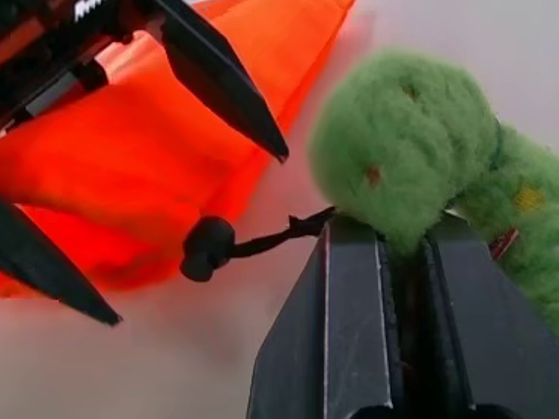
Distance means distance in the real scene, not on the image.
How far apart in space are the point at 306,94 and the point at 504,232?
18.6 centimetres

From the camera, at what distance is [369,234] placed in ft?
0.278

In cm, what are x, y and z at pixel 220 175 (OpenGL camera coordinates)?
(-1.8, 1.1, -19.1)

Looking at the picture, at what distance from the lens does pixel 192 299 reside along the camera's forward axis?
0.207m

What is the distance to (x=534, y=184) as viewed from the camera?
97mm

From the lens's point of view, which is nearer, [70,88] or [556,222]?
[556,222]

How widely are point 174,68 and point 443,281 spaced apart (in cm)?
14.4

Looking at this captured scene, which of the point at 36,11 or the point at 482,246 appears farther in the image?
the point at 36,11

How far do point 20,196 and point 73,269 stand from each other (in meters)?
0.029

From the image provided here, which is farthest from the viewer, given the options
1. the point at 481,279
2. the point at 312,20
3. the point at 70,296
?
the point at 312,20

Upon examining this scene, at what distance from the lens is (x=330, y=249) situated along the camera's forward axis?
0.081 metres

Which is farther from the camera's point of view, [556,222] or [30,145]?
[30,145]

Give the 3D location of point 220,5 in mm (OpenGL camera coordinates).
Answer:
(-29, 103, -299)

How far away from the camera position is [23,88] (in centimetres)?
18.8

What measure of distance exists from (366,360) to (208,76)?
0.132 metres

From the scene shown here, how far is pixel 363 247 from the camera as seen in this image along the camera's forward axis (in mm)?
82

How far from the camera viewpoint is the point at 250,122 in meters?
0.178

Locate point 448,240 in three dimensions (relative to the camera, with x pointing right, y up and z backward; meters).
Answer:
(0.024, -0.004, -0.083)

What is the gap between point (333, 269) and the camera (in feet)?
0.252

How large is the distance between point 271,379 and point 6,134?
143mm

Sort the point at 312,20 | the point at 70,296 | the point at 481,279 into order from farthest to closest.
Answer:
the point at 312,20 → the point at 70,296 → the point at 481,279

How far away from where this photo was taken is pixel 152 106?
19.4 centimetres
